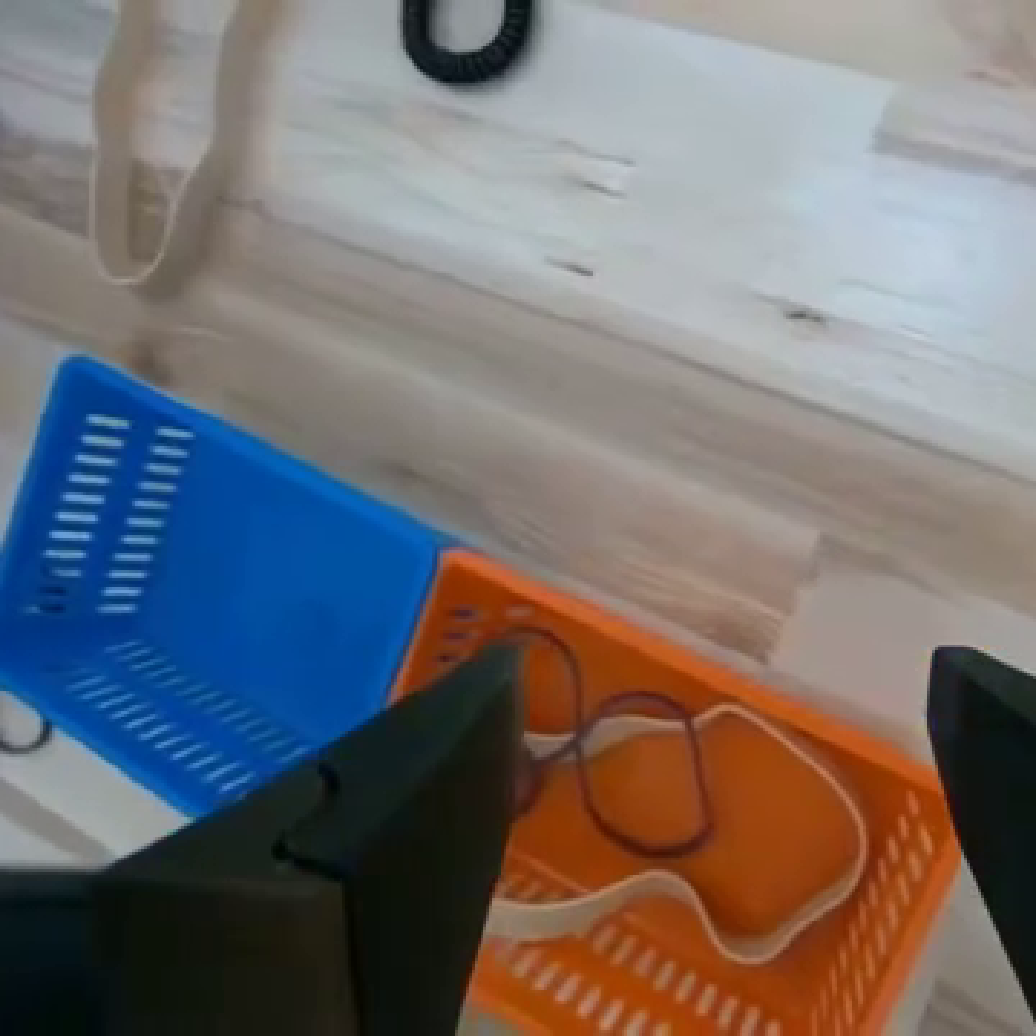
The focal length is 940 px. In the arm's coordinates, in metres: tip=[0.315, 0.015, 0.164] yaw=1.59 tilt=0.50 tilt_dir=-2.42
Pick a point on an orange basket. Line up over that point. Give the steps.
Orange basket: at (634, 979)
Going straight down, the gripper lands at: (881, 597)
Error right in the picture ≈ -0.068 m
Error up in the picture ≈ -0.113 m
Picture right, in the arm's axes = (cos(yaw), sin(yaw)) = (cos(1.59), sin(1.59)) = (-0.019, 1.000)
Picture up, in the arm's axes = (-sin(yaw), cos(yaw)) = (-1.000, -0.019)
Move = error right * picture right + error up * picture up = -0.068 * (-0.019, 1.000) + (-0.113) * (-1.000, -0.019) = (0.114, -0.066) m
New position = tip + move = (0.315, 0.015) + (0.114, -0.066) = (0.429, -0.051) m
Distance to move = sqrt(0.114^2 + (-0.066)^2) = 0.132 m
Already lined up (within 0.02 m)? 0.132 >= 0.02, so no
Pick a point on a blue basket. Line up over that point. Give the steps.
Blue basket: at (200, 608)
Going straight down, the gripper lands at: (881, 597)
Error right in the picture ≈ -0.246 m
Error up in the picture ≈ -0.008 m
Picture right, in the arm's axes = (cos(yaw), sin(yaw)) = (cos(1.59), sin(1.59)) = (-0.019, 1.000)
Picture up, in the arm's axes = (-sin(yaw), cos(yaw)) = (-1.000, -0.019)
Move = error right * picture right + error up * picture up = -0.246 * (-0.019, 1.000) + (-0.008) * (-1.000, -0.019) = (0.013, -0.246) m
New position = tip + move = (0.315, 0.015) + (0.013, -0.246) = (0.328, -0.231) m
Distance to move = sqrt(0.013^2 + (-0.246)^2) = 0.246 m
Already lined up (within 0.02 m)? 0.246 >= 0.02, so no
